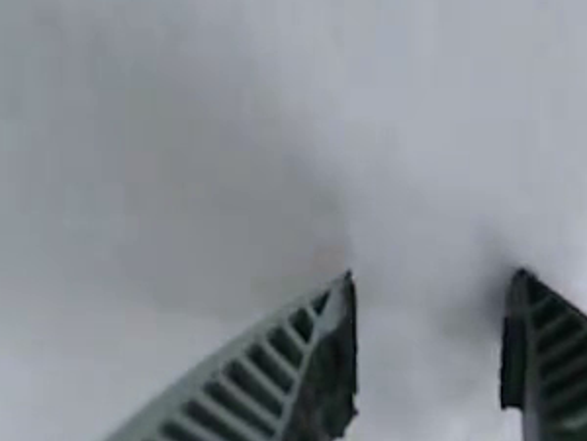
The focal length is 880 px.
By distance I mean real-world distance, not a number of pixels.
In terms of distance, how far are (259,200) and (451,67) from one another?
3.5 centimetres

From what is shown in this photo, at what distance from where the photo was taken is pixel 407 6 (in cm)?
11.6

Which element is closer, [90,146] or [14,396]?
[90,146]

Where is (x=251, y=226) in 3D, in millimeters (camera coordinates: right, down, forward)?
(-6, 1, 136)

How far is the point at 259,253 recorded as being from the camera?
0.138m

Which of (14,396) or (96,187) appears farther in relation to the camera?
(14,396)

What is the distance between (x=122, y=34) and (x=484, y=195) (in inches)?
2.21

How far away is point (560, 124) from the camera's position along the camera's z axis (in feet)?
0.393

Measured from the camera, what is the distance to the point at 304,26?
0.394 ft

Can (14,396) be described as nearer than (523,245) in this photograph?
No

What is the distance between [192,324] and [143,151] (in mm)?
30

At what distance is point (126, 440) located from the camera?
9.8 centimetres

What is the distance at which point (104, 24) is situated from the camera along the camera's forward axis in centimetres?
12.6

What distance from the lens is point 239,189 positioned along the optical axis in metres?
0.133

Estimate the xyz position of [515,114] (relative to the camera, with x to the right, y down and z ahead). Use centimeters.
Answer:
(3.1, -1.5, 12.0)

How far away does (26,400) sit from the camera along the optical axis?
0.516ft

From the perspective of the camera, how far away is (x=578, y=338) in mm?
109

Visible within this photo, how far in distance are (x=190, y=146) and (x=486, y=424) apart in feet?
0.215

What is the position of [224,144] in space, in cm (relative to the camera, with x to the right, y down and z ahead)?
(-1.0, -1.1, 13.0)

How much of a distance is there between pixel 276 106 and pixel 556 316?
1.90 inches

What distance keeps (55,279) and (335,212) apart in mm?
46
